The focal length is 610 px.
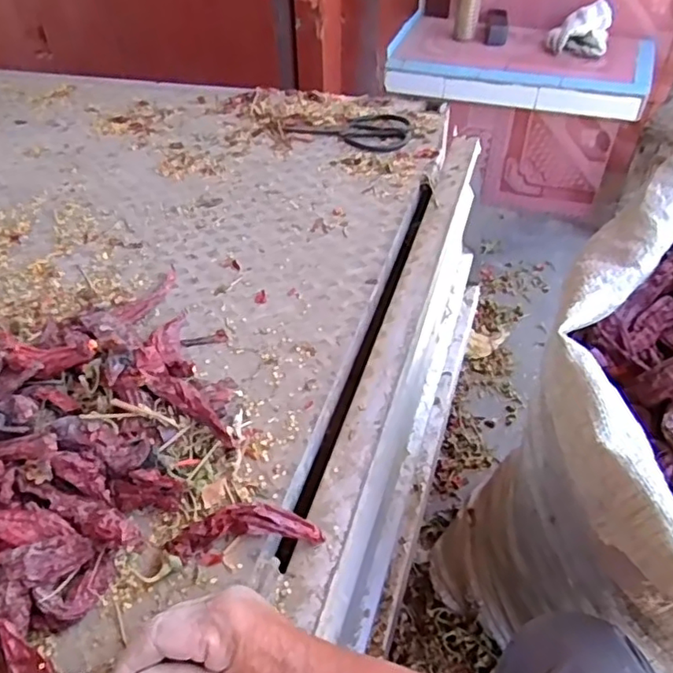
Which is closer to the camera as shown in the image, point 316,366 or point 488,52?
point 316,366

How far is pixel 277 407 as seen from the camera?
540mm

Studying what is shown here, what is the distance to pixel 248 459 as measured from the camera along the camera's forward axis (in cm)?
49.5

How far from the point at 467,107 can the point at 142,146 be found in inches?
34.48

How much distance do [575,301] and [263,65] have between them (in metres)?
1.239

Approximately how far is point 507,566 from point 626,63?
42.25 inches

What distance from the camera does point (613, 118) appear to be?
1330mm

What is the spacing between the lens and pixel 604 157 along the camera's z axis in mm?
1419

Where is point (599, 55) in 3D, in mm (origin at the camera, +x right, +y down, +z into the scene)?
(563, -603, 1377)

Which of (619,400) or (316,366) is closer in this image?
(619,400)

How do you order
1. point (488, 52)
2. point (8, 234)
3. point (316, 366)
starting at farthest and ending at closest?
1. point (488, 52)
2. point (8, 234)
3. point (316, 366)

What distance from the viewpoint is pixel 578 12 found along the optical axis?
1400mm

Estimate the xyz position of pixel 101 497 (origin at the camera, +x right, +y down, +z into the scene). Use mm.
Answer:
(-176, 121, 439)

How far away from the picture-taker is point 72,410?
0.479m

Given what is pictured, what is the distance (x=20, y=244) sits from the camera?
717 mm

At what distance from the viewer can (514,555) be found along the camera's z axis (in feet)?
2.788

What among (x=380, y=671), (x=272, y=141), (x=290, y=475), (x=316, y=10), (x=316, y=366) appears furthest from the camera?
(x=316, y=10)

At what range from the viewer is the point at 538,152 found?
4.842ft

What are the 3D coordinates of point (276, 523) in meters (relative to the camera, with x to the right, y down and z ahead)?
(-0.044, 0.137, 0.436)

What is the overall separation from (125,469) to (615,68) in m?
1.321

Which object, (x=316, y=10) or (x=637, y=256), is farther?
(x=316, y=10)

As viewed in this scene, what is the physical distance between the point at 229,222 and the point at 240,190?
0.223 ft

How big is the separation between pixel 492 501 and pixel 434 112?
0.598 meters
